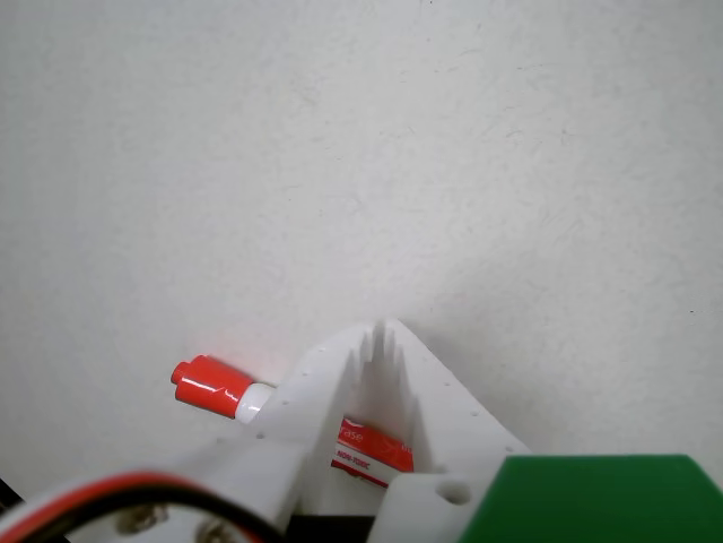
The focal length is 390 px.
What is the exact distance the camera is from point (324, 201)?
13.8 centimetres

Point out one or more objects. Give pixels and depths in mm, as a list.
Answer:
- red marker [209, 384]: 155 mm

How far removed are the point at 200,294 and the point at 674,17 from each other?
0.587 feet

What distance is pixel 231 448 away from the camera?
70 mm

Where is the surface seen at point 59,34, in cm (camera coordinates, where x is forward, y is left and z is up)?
(13.8, 10.8, 8.7)

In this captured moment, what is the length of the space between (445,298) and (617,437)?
8.1cm

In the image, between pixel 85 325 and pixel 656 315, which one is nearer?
pixel 656 315

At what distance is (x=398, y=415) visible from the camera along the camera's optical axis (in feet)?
0.508

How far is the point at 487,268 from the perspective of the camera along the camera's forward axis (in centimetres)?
13.5

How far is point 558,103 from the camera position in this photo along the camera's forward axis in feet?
0.388

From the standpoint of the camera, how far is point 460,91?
0.122 m

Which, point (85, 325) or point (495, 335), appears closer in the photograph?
point (495, 335)

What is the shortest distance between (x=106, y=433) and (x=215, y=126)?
5.99 inches

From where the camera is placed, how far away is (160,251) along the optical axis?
15.5 centimetres

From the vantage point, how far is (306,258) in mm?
145

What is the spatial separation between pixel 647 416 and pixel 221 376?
0.159 metres

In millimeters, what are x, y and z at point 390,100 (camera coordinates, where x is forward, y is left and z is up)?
(126, -10, 56)
